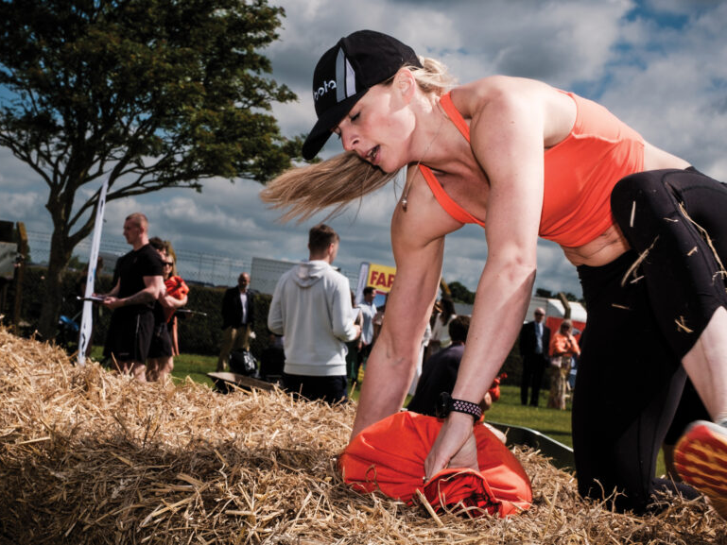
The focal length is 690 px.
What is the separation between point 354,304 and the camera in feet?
40.2

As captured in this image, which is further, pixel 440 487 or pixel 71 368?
pixel 71 368

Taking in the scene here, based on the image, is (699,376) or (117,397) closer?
(699,376)

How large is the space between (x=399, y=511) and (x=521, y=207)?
32.1 inches

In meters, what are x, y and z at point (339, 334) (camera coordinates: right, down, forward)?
(-0.20, 0.54, 5.97)

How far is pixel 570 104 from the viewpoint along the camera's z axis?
6.59 ft

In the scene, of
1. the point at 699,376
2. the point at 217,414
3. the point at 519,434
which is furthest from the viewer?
the point at 519,434

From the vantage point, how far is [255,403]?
9.90ft

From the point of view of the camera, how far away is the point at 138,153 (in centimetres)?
1756

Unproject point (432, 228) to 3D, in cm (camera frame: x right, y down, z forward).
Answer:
(23, -15, 237)

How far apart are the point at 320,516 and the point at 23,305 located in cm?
1857

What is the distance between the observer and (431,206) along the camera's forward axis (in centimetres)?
234

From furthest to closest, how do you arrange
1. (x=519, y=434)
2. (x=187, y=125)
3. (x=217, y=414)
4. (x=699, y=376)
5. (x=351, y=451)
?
(x=187, y=125)
(x=519, y=434)
(x=217, y=414)
(x=351, y=451)
(x=699, y=376)

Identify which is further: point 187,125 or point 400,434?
point 187,125

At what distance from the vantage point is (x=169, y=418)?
2.63 metres

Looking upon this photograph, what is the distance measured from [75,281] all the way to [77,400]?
54.9 ft

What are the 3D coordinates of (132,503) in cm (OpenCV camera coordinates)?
(-60, 60, 177)

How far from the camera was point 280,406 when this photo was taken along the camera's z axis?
3062 millimetres

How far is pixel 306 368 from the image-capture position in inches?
236

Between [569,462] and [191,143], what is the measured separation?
53.9 ft

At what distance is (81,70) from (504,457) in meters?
17.0

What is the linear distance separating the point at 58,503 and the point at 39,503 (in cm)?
15

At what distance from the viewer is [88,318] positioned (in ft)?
24.1
